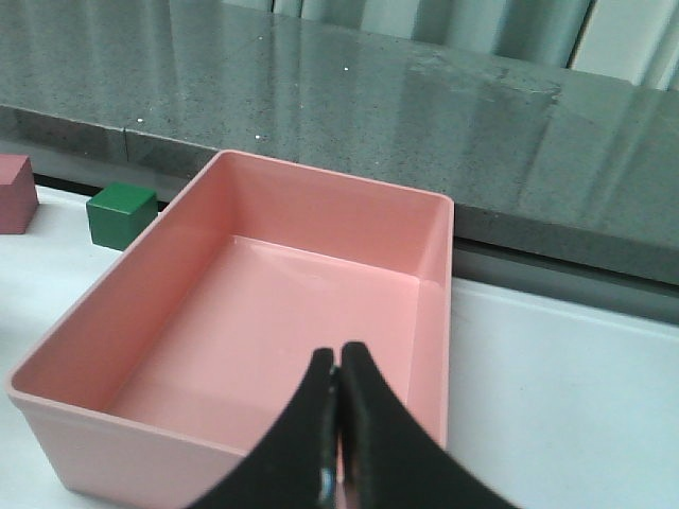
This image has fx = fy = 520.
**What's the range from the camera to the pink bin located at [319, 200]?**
53.6 centimetres.

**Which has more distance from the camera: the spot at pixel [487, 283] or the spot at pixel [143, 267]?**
The spot at pixel [487, 283].

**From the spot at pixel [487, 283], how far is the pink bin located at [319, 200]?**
21.2 centimetres.

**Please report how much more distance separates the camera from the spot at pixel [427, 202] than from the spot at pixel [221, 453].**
24.8 centimetres.

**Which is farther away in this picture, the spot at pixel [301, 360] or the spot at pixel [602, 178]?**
The spot at pixel [602, 178].

